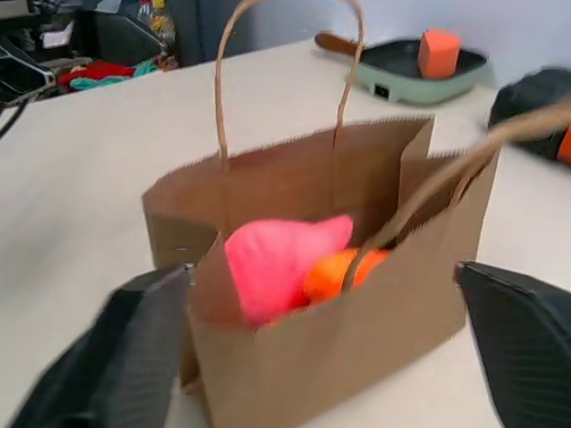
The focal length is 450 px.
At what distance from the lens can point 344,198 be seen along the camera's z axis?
33.5 centimetres

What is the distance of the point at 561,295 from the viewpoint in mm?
75

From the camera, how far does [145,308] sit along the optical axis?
72mm

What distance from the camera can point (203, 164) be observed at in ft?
0.89

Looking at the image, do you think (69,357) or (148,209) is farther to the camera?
(148,209)

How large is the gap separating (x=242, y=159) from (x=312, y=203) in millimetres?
68

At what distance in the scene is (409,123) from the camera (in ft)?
1.06

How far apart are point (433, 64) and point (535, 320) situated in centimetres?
72.2

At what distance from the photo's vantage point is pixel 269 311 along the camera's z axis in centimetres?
27.0

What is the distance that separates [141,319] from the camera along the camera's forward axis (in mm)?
69

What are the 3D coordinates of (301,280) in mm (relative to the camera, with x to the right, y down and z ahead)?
(10, 41, 279)

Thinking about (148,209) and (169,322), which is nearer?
(169,322)

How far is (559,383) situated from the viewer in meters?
0.07

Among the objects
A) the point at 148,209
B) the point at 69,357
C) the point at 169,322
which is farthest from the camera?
the point at 148,209

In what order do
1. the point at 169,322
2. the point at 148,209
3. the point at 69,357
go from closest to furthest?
the point at 69,357
the point at 169,322
the point at 148,209

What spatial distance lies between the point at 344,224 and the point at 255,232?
0.07 m

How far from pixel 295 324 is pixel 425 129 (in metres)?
0.18

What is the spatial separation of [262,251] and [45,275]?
0.24 m

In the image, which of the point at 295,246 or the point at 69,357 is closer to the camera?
the point at 69,357

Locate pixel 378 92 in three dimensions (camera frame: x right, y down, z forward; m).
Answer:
(0.149, -0.195, 0.739)

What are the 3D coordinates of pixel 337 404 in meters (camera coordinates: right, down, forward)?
(0.034, 0.124, 0.291)

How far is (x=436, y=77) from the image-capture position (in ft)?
2.29

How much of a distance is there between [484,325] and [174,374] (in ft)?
0.20
